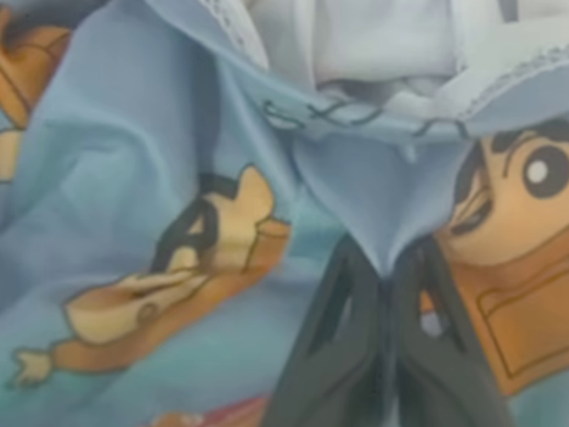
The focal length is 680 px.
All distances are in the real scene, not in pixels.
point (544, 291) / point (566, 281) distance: 0.004 m
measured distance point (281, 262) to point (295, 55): 0.035 m
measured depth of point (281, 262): 0.115 m
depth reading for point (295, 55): 0.114 m
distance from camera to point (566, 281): 0.103 m
